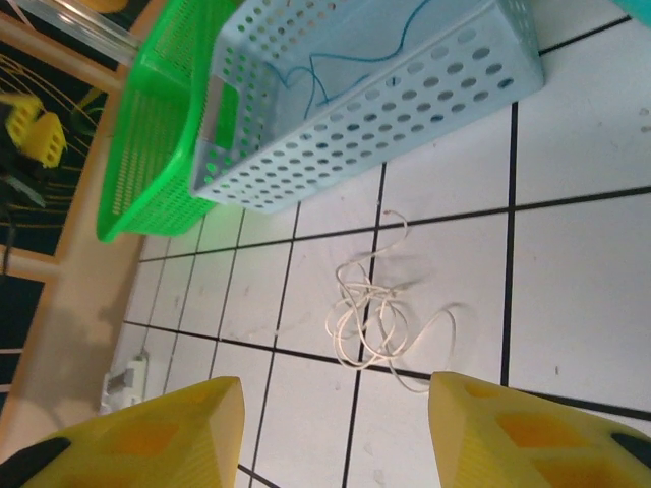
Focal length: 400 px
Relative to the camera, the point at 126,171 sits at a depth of 58.9 cm.
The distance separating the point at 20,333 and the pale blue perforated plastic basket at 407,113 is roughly 67.2 cm.
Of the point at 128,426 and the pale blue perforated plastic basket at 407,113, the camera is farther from the pale blue perforated plastic basket at 407,113.
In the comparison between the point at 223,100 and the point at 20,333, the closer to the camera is the point at 223,100.
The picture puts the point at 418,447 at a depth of 23.0 cm.
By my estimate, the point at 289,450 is 30.3 cm from the camera.
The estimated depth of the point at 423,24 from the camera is 32.1 cm.
